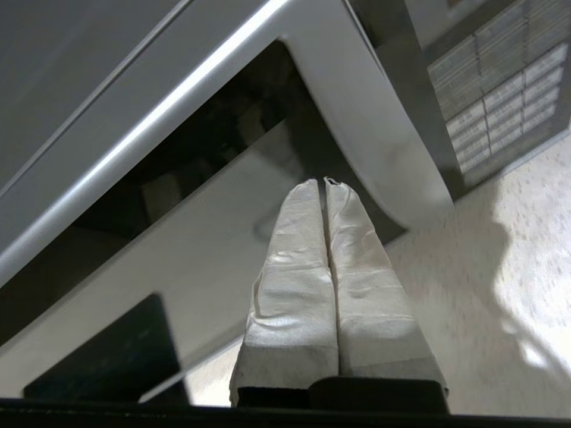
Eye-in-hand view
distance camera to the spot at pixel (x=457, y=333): 31.3 cm.
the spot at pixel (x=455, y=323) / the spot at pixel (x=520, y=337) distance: 4.7 cm.
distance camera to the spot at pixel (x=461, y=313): 31.6 cm.
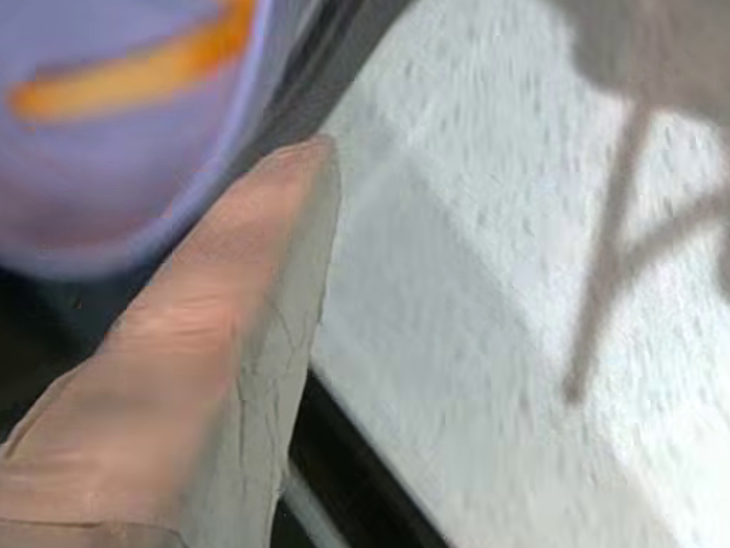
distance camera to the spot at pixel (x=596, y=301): 22.6 cm.
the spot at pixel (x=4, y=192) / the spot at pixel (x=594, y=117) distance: 14.9 cm.
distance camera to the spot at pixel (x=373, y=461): 29.8 cm.
